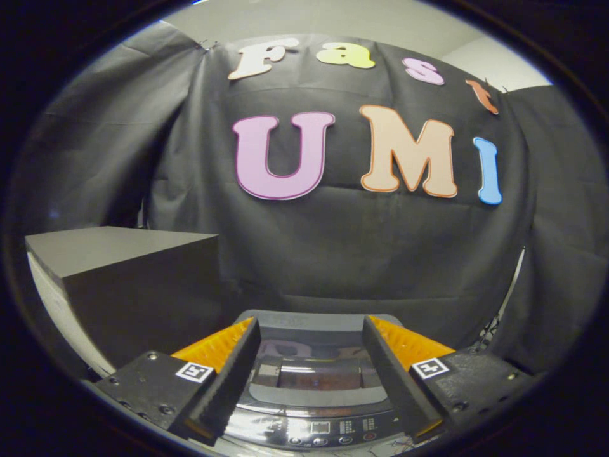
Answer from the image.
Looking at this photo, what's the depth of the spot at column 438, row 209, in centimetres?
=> 36.7 centimetres
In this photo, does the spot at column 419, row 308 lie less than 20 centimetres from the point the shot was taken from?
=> no
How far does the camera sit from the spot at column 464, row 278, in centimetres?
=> 37.8 centimetres
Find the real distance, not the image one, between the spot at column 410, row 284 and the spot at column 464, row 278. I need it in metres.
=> 0.161 metres
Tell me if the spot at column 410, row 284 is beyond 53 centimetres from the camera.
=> no
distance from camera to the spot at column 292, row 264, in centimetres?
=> 40.0 centimetres
